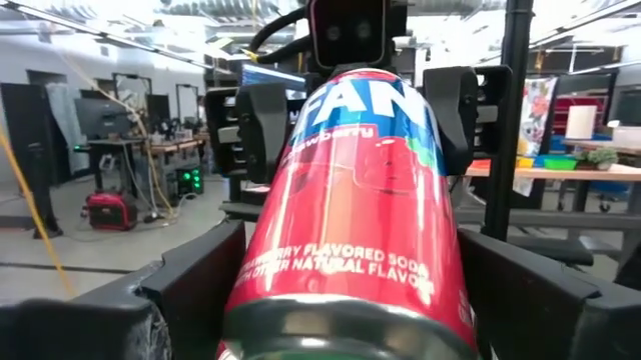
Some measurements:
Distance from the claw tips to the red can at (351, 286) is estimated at 43 millimeters.
